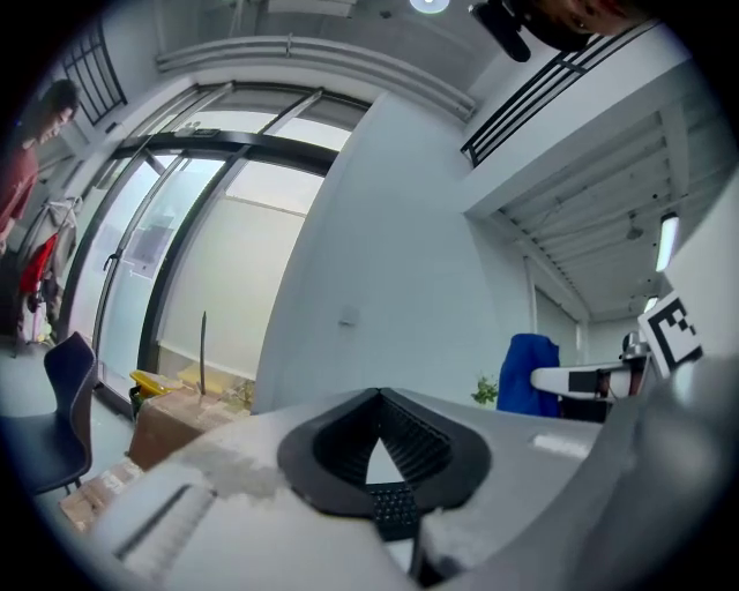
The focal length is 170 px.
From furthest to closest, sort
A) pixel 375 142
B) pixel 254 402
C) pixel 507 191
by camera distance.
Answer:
pixel 375 142 > pixel 507 191 > pixel 254 402

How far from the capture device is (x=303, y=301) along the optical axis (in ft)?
2.727

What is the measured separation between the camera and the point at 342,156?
3.631ft

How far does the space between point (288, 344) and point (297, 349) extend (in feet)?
0.162

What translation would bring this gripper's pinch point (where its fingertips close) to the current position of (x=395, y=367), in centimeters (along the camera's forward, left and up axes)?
(81.1, -10.8, -32.9)

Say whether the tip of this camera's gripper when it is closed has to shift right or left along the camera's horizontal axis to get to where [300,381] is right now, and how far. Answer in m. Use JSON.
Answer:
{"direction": "left", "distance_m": 0.359}

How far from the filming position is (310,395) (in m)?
0.747

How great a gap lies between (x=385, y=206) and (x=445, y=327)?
3.033 ft

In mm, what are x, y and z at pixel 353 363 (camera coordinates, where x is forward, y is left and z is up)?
(855, 105, -330)

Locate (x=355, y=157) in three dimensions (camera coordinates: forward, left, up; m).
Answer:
(1.144, 0.153, 1.115)

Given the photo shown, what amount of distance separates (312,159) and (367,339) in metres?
1.684

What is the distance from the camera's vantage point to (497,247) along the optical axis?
1527 millimetres

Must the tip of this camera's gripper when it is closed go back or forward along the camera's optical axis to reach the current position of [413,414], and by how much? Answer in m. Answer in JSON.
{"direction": "back", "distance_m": 0.041}

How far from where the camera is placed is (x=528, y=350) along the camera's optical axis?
157 mm

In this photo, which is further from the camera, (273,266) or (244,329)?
(273,266)

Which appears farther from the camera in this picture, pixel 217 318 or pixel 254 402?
pixel 217 318

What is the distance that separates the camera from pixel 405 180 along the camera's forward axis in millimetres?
1262

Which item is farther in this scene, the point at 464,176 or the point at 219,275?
the point at 464,176

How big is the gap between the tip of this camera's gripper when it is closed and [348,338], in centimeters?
78.9

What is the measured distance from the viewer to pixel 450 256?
1238 millimetres

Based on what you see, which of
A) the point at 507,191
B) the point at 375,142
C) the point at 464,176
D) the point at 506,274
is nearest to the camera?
the point at 507,191

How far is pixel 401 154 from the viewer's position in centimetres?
133.7

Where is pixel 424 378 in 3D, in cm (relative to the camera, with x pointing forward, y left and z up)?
(96.4, -29.7, -47.5)

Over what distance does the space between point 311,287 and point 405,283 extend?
1.816 ft

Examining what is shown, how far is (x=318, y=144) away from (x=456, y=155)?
1.695 metres

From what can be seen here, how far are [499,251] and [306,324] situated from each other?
6.145 feet

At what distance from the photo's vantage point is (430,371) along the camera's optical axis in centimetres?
98.5
